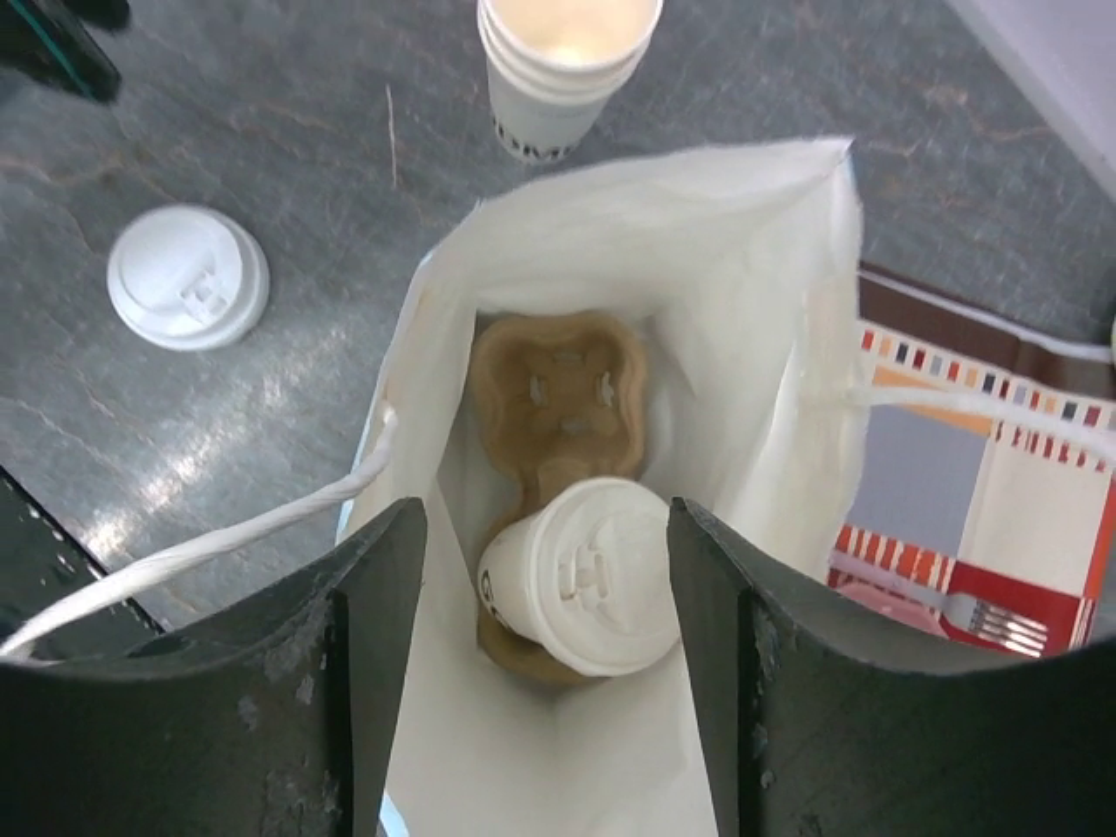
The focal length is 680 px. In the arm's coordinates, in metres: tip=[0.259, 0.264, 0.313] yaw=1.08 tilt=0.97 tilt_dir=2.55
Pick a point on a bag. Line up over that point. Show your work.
Bag: pixel (722, 251)
Going straight down, the gripper lands at: (485, 496)
Gap right in the picture ~ 0.084 m
Gap up in the picture ~ 0.098 m
Picture right, in the arm's axes = (cos(yaw), sin(yaw)) = (cos(1.08), sin(1.08)) = (0.471, 0.882)
Picture up, in the arm's axes = (-sin(yaw), cos(yaw)) = (-0.882, 0.471)
Move = gap right * picture right + gap up * picture up = 0.084 * (0.471, 0.882) + 0.098 * (-0.882, 0.471) = (-0.047, 0.120) m
New position = tip + move = (0.259, 0.264) + (-0.047, 0.120) = (0.212, 0.384) m
Distance to move = sqrt((-0.047)**2 + 0.120**2) = 0.129 m
Lined up before the move (within 0.02 m)? 0.129 >= 0.02, so no
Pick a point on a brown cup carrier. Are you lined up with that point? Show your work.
Brown cup carrier: pixel (555, 382)
Going straight down, the gripper lands at: (485, 496)
Gap right in the picture ~ 0.042 m
Gap up in the picture ~ 0.071 m
Picture right, in the arm's axes = (cos(yaw), sin(yaw)) = (cos(1.08), sin(1.08)) = (0.471, 0.882)
Picture up, in the arm's axes = (-sin(yaw), cos(yaw)) = (-0.882, 0.471)
Move = gap right * picture right + gap up * picture up = 0.042 * (0.471, 0.882) + 0.071 * (-0.882, 0.471) = (-0.043, 0.070) m
New position = tip + move = (0.259, 0.264) + (-0.043, 0.070) = (0.216, 0.334) m
Distance to move = sqrt((-0.043)**2 + 0.070**2) = 0.082 m
Lined up (within 0.02 m)? 0.082 >= 0.02, so no
